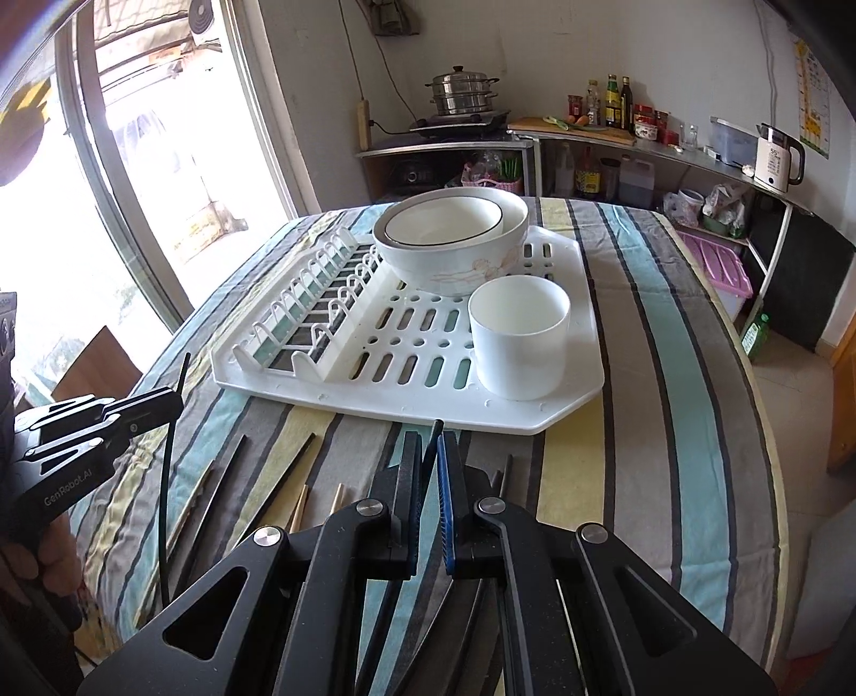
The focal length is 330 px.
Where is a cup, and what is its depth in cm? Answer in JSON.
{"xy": [519, 343], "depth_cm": 18.7}
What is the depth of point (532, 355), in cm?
19.3
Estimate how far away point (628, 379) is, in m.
0.23
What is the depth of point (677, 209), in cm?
97.9
